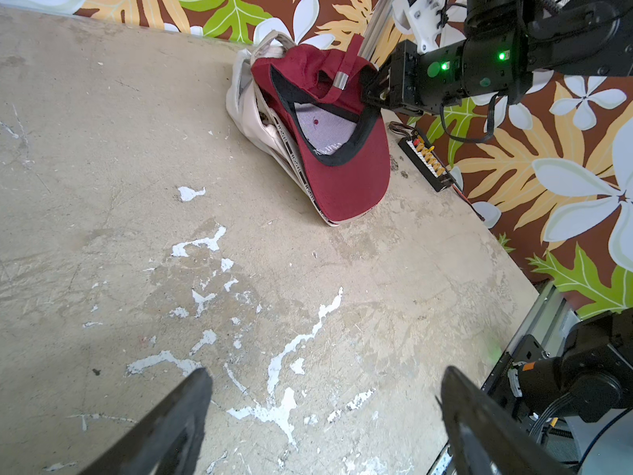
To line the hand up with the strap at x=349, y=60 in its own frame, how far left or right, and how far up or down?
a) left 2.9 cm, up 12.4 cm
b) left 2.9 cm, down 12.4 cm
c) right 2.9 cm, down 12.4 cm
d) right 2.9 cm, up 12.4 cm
d) right 2.9 cm, up 12.4 cm
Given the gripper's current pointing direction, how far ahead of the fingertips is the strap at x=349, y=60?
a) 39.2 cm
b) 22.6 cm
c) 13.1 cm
a) 39.2 cm
